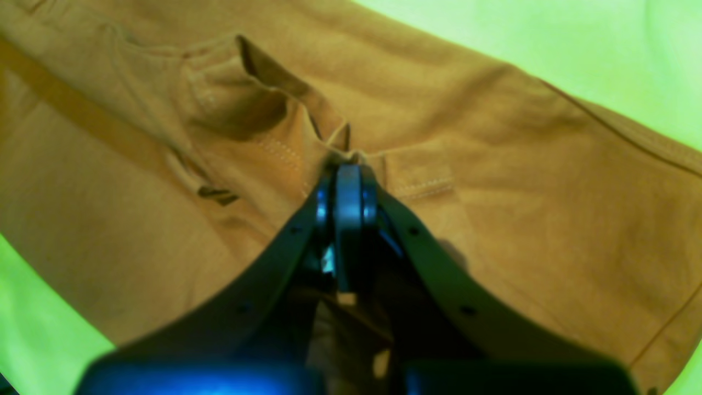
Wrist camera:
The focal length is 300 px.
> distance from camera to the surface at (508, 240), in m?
The depth is 0.127 m.
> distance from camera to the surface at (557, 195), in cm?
The camera is 12.9 cm from the surface at (557, 195).
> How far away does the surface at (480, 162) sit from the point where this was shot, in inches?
Looks like 5.1 in.
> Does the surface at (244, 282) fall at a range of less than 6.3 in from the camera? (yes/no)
Yes
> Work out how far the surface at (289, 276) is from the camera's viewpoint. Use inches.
The camera is 2.6 in from the surface at (289, 276).
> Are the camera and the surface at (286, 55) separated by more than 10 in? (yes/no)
No
